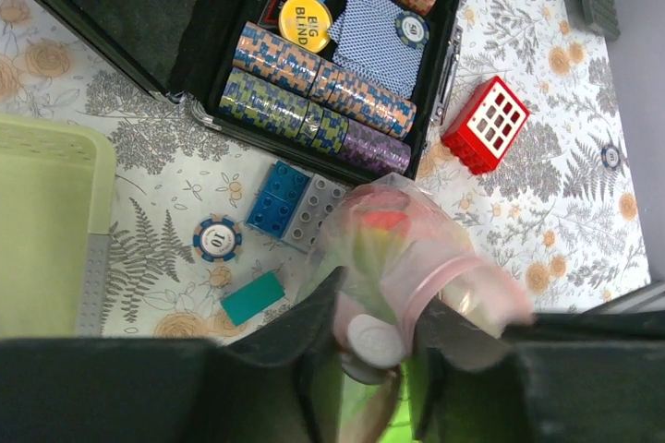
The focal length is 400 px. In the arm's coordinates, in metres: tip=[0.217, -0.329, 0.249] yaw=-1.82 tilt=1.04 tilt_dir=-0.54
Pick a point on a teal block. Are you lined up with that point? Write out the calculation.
Teal block: pixel (259, 293)
Going straight down, the gripper lands at: (261, 269)
Gap right in the image ≈ -0.002 m
Gap up in the image ≈ -0.020 m
Image right, in the arm's axes = (cos(yaw), sin(yaw)) = (cos(-1.82), sin(-1.82)) = (-0.247, -0.969)
Image up, in the arm's axes = (-sin(yaw), cos(yaw)) = (0.969, -0.247)
Move = gap right · image right + gap up · image up = -0.002 · (-0.247, -0.969) + (-0.020) · (0.969, -0.247) = (-0.019, 0.007) m
Target = tip + move = (0.217, -0.329) + (-0.019, 0.007) = (0.198, -0.322) m
Distance to move = √((-0.019)² + 0.007²) = 0.02025 m
Lined up (within 0.02 m)? 0.02025 ≥ 0.02, so no
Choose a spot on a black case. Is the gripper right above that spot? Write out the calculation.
Black case: pixel (164, 41)
Going straight down, the gripper lands at: (261, 269)
Gap right in the image ≈ -0.086 m
Gap up in the image ≈ 0.166 m
Image right, in the arm's axes = (cos(yaw), sin(yaw)) = (cos(-1.82), sin(-1.82)) = (-0.247, -0.969)
Image up, in the arm's axes = (-sin(yaw), cos(yaw)) = (0.969, -0.247)
Move = gap right · image right + gap up · image up = -0.086 · (-0.247, -0.969) + 0.166 · (0.969, -0.247) = (0.182, 0.042) m
Target = tip + move = (0.217, -0.329) + (0.182, 0.042) = (0.399, -0.287) m
Distance to move = √(0.182² + 0.042²) = 0.187 m
Lined up (within 0.02 m)? 0.187 ≥ 0.02, so no
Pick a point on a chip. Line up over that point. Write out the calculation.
Chip: pixel (216, 233)
Going straight down, the gripper lands at: (261, 269)
Gap right in the image ≈ -0.039 m
Gap up in the image ≈ 0.031 m
Image right, in the arm's axes = (cos(yaw), sin(yaw)) = (cos(-1.82), sin(-1.82)) = (-0.247, -0.969)
Image up, in the arm's axes = (-sin(yaw), cos(yaw)) = (0.969, -0.247)
Move = gap right · image right + gap up · image up = -0.039 · (-0.247, -0.969) + 0.031 · (0.969, -0.247) = (0.040, 0.030) m
Target = tip + move = (0.217, -0.329) + (0.040, 0.030) = (0.257, -0.299) m
Distance to move = √(0.040² + 0.030²) = 0.050 m
Lined up already (within 0.02 m)? 0.050 ≥ 0.02, so no
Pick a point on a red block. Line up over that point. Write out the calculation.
Red block: pixel (483, 131)
Going straight down, the gripper lands at: (261, 269)
Gap right in the image ≈ 0.227 m
Gap up in the image ≈ 0.153 m
Image right, in the arm's axes = (cos(yaw), sin(yaw)) = (cos(-1.82), sin(-1.82)) = (-0.247, -0.969)
Image up, in the arm's axes = (-sin(yaw), cos(yaw)) = (0.969, -0.247)
Move = gap right · image right + gap up · image up = 0.227 · (-0.247, -0.969) + 0.153 · (0.969, -0.247) = (0.092, -0.258) m
Target = tip + move = (0.217, -0.329) + (0.092, -0.258) = (0.309, -0.587) m
Distance to move = √(0.092² + (-0.258)²) = 0.274 m
Lined up already (within 0.02 m)? 0.274 ≥ 0.02, so no
